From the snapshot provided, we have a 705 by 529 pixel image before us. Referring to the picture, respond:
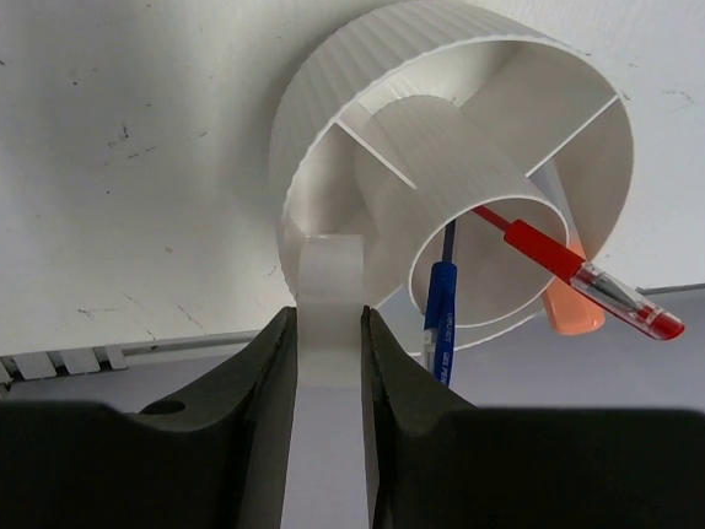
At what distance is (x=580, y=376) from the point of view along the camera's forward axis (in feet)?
1.304

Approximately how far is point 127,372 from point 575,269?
328 millimetres

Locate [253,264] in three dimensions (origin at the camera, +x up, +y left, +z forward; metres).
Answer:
(0.000, 0.062, 0.302)

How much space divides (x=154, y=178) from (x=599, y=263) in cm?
32.3

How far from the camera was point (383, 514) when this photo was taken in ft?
0.228

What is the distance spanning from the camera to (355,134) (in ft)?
0.516

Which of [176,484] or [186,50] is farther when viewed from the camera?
[186,50]

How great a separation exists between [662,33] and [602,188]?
12.4 centimetres

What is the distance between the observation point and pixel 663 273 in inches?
15.64

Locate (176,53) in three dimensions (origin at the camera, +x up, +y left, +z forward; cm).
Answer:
(9.7, 8.1, 21.7)

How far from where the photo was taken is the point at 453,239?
0.650 feet

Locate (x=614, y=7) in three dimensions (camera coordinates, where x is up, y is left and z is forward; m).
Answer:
(0.134, -0.136, 0.247)

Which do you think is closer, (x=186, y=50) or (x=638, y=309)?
(x=638, y=309)

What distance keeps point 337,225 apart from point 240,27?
0.108 m

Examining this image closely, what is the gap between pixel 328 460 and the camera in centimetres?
33.2

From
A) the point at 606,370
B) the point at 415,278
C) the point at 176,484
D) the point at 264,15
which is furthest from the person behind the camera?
the point at 606,370

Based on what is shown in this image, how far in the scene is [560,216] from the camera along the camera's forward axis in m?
0.167

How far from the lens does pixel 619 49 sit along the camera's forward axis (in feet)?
0.860

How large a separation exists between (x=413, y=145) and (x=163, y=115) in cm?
12.6

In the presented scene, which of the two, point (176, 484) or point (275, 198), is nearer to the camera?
point (176, 484)

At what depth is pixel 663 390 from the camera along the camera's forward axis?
0.391 metres

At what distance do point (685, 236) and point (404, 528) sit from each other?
1.337ft

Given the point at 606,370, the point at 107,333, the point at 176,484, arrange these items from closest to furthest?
the point at 176,484 < the point at 107,333 < the point at 606,370
